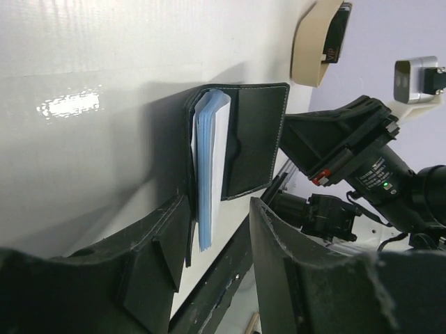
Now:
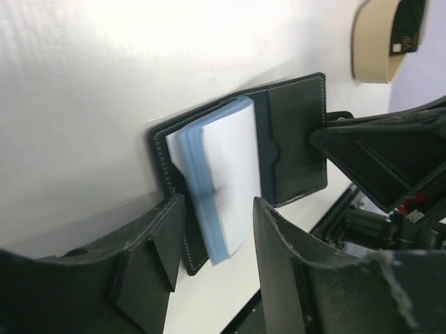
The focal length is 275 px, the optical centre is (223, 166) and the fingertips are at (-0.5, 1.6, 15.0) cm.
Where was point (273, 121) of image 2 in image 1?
[239, 119]
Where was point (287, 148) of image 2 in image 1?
[247, 147]
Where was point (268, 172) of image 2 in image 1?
[227, 166]
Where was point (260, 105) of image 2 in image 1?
[232, 103]
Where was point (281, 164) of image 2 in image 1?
[239, 161]
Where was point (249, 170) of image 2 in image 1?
[221, 164]
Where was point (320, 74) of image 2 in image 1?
[285, 84]
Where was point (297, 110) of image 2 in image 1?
[262, 114]
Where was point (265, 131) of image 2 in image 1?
[231, 128]
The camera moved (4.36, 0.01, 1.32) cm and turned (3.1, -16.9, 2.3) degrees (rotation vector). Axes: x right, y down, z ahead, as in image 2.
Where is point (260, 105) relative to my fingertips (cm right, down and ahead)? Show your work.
In image 1: (232, 103)
Lens distortion: small
Without the rotation = (232, 103) rotated by (-3.1, 16.9, -2.3) degrees = (313, 114)
Disparity in x = 313 - 260 = 53 px
Pixels from centre = 313 - 223 = 90 px
Depth = (focal length × move right - pixels from centre × move ahead) / disparity = (275 × 4.36 - 90 × 1.32) / 53 = (1199 - 118.8) / 53 = 1080.2 / 53 = 20.4 cm
Right of the camera = (x - centre x) × depth / focal length = (260 - 223) × 20.4 / 275 = 2.7 cm
Down from the camera = (y - centre y) × depth / focal length = (105 - 166) × 20.4 / 275 = -4.5 cm
Offset = (right, down, depth) - fingertips = (2.7, -4.5, 20.4) - (-0.5, 1.6, 15.0) = (3.2, -6.1, 5.4) cm
Between the fingers? no
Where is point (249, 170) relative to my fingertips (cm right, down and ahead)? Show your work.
In image 1: (221, 164)
Lens distortion: small
Without the rotation = (221, 164) rotated by (-3.1, 16.9, -2.3) degrees = (305, 178)
Disparity in x = 305 - 249 = 56 px
Pixels from centre = 305 - 223 = 82 px
Depth = (focal length × move right - pixels from centre × move ahead) / disparity = (275 × 4.36 - 82 × 1.32) / 56 = (1199 - 108.24) / 56 = 1090.76 / 56 = 19.5 cm
Right of the camera = (x - centre x) × depth / focal length = (249 - 223) × 19.5 / 275 = 1.8 cm
Down from the camera = (y - centre y) × depth / focal length = (170 - 166) × 19.5 / 275 = 0.3 cm
Offset = (right, down, depth) - fingertips = (1.8, 0.3, 19.5) - (-0.5, 1.6, 15.0) = (2.3, -1.3, 4.5) cm
Between the fingers? no
